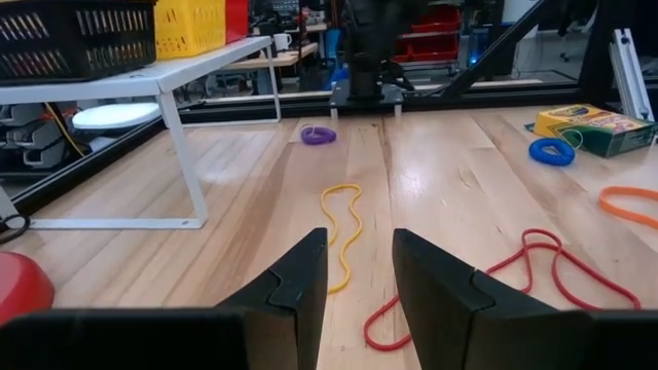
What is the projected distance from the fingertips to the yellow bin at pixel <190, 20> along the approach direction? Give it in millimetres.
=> 275 millimetres
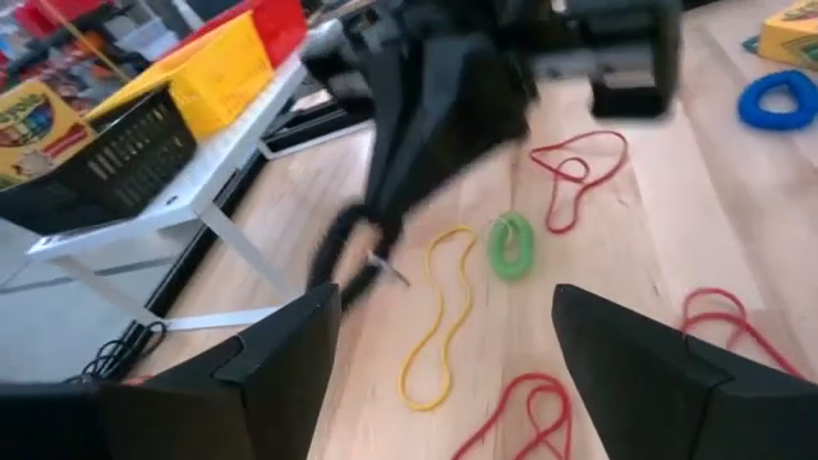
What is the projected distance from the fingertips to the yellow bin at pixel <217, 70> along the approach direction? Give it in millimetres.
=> 266 millimetres
